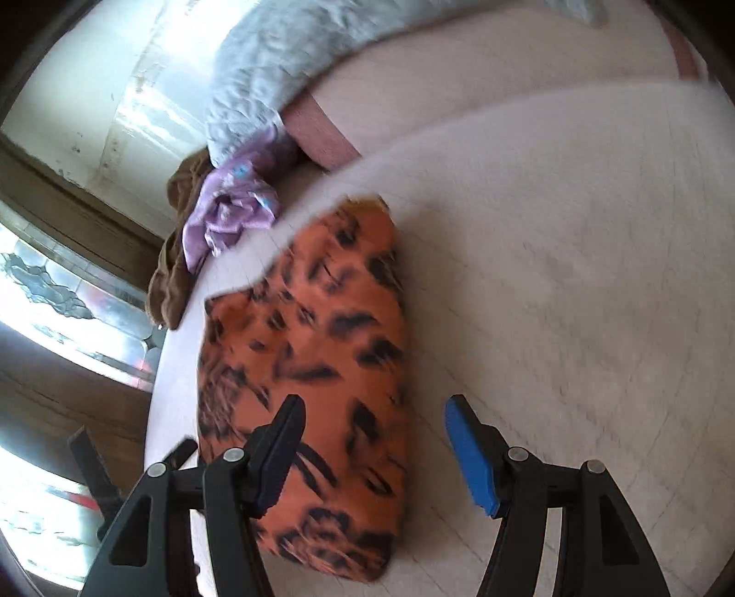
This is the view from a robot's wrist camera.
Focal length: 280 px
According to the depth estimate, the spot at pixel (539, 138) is 20.2cm from the camera.
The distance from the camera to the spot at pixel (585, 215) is 15.4cm.
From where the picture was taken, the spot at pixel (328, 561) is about 11.5cm away.
